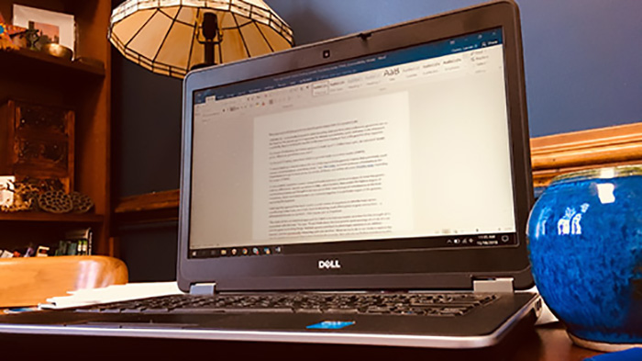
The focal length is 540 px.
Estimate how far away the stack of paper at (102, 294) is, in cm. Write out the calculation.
Endpoints: (38, 305), (178, 287)
Physical size ≈ 19.0 cm
Apparent size = sqrt((178 - 38)^2 + (305 - 287)^2) = 141 px
Distance = focal length * physical size / apparent size = 540 * 19.0 / 141 = 72.8 cm
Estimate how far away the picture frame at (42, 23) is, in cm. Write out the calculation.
Endpoints: (12, 7), (75, 33)
Physical size ≈ 23.1 cm
Apparent size = sqrt((75 - 12)^2 + (33 - 7)^2) = 68 px
Distance = focal length * physical size / apparent size = 540 * 23.1 / 68 = 183.4 cm
